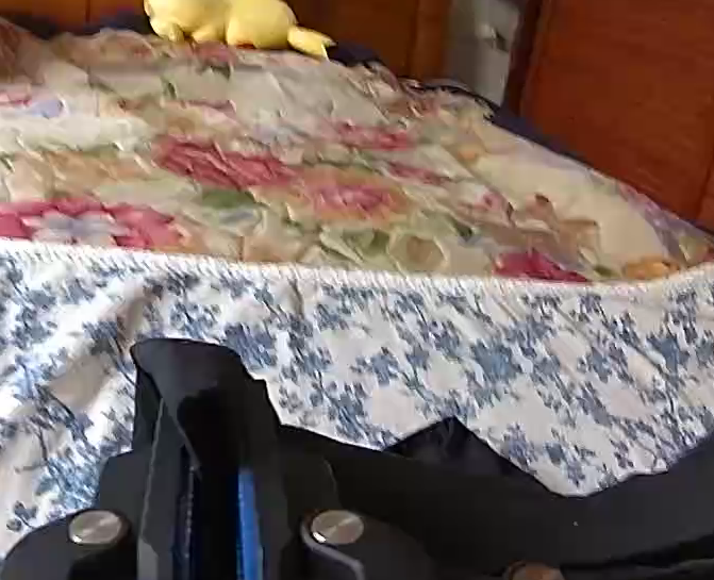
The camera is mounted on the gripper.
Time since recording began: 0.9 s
Q: Which is further off, the yellow plush toy at (231, 6) or the point at (64, 556)?
A: the yellow plush toy at (231, 6)
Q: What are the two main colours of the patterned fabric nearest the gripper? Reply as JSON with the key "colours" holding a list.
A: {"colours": ["white", "blue"]}
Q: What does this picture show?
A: A bed with floral bedding and a soft-looking object at its far edge, seen from behind a dark gripper, with wooden furniture or panelling in the background.
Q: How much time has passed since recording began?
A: 0.9 seconds
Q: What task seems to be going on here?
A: The gripper seems to be working over a bed, perhaps arranging the bedding, though the exact task isn't clear.
Q: How far off is the point at (54, 110) from whoever took this picture?
A: 97.7 cm
